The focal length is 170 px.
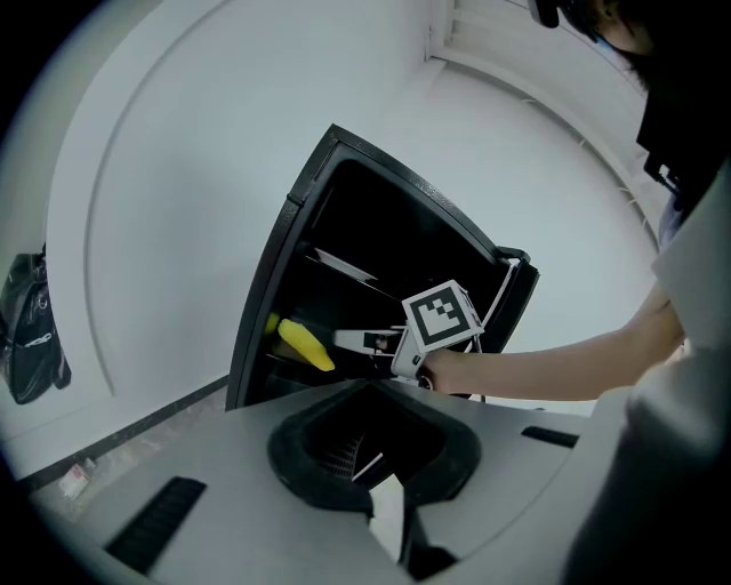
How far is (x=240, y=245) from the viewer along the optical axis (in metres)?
0.483

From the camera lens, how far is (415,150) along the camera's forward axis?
60.7cm

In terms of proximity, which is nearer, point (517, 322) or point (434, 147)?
point (517, 322)

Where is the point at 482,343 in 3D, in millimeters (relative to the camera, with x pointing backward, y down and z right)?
(-265, 90, 206)

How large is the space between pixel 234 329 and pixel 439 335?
73.6 centimetres

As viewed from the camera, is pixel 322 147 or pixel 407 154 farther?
pixel 407 154

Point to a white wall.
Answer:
(171, 171)

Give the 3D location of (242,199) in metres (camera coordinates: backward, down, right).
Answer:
(-0.420, -0.283, -0.373)

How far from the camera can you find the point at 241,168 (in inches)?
14.24

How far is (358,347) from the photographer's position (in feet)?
0.754

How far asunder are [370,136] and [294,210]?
2.268ft

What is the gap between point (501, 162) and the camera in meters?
0.669

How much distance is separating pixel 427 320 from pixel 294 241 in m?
0.175

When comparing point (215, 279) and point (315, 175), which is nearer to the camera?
point (315, 175)

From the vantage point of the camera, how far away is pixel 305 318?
1.719ft

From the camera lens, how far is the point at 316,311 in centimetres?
52.6

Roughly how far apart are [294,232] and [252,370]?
21.0 centimetres

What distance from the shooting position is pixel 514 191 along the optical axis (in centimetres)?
70.8
